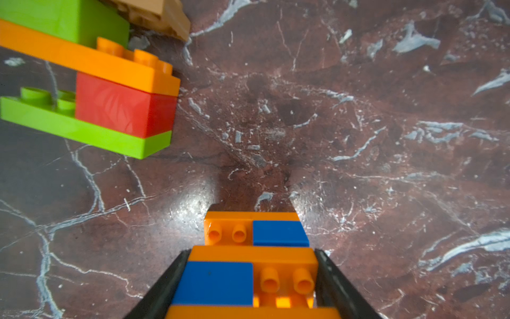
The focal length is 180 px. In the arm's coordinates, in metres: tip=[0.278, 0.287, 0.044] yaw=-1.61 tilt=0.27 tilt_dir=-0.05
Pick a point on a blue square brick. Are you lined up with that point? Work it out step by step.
Blue square brick: at (213, 284)
Where the gripper would land: (251, 259)
Offset right in the picture ~ -0.015 m
Offset up in the picture ~ 0.008 m (measured in the arm's xy plane; from this camera angle, the point appears below the landing spot)
Picture right, in the arm's axes = (cos(yaw), sin(yaw)) = (cos(-1.61), sin(-1.61)) = (-0.039, -0.999)
Picture up, in the arm's axes = (-sin(yaw), cos(yaw)) = (0.999, -0.039)
Move = offset right * picture right + offset up * picture up = -0.015 * (-0.039, -0.999) + 0.008 * (0.999, -0.039) = (0.009, 0.015) m
New position = tip + move = (0.278, 0.287) + (0.009, 0.015) = (0.287, 0.302) m
Distance to move = sqrt(0.009**2 + 0.015**2) = 0.017 m
Lined up (within 0.02 m)? 0.017 < 0.02, so yes
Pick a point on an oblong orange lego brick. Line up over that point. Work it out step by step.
Oblong orange lego brick: at (110, 63)
Where the gripper would land: (251, 259)
Offset right in the picture ~ -0.061 m
Offset up in the picture ~ 0.089 m
Picture right, in the arm's axes = (cos(yaw), sin(yaw)) = (cos(-1.61), sin(-1.61)) = (-0.039, -0.999)
Picture up, in the arm's axes = (-sin(yaw), cos(yaw)) = (0.999, -0.039)
Move = offset right * picture right + offset up * picture up = -0.061 * (-0.039, -0.999) + 0.089 * (0.999, -0.039) = (0.091, 0.057) m
New position = tip + move = (0.278, 0.287) + (0.091, 0.057) = (0.369, 0.344) m
Distance to move = sqrt(0.091**2 + 0.057**2) = 0.107 m
Lined up before moving (within 0.02 m)? 0.107 >= 0.02, so no
